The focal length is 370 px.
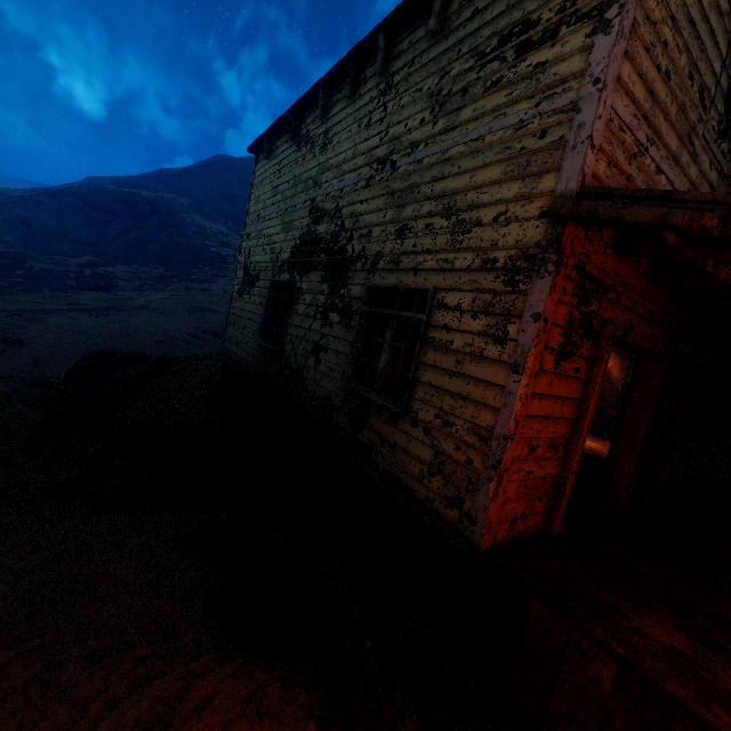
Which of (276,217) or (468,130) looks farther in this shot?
(276,217)

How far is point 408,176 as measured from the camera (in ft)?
15.9

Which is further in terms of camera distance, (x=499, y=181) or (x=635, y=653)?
(x=499, y=181)

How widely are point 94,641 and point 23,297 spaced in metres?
23.5

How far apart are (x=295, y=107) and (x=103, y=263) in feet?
83.0

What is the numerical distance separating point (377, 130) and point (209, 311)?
52.7 ft

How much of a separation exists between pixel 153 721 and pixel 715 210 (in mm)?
4713

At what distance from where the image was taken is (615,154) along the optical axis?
3.24m

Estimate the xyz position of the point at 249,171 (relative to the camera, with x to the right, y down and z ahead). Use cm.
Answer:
(-1534, -2562, 4838)

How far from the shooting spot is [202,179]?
1756 inches

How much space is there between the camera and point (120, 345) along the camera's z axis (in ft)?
42.8

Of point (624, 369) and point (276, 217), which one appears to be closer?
point (276, 217)

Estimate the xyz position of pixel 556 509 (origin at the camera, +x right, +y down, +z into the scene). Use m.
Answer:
(2.06, 1.55, 3.93)

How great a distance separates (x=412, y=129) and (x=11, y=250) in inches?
1276

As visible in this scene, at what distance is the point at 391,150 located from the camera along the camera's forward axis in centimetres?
522

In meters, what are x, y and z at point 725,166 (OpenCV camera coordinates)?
(4.71, -2.61, 4.78)

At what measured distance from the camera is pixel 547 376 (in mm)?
3408

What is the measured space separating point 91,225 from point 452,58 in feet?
121

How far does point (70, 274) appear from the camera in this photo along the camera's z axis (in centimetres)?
2280

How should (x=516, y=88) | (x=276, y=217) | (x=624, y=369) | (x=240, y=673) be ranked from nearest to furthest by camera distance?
(x=240, y=673) → (x=516, y=88) → (x=276, y=217) → (x=624, y=369)

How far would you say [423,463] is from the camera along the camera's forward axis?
157 inches

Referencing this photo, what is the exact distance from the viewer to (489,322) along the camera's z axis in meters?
3.54

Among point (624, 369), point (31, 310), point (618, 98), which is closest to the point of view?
point (618, 98)
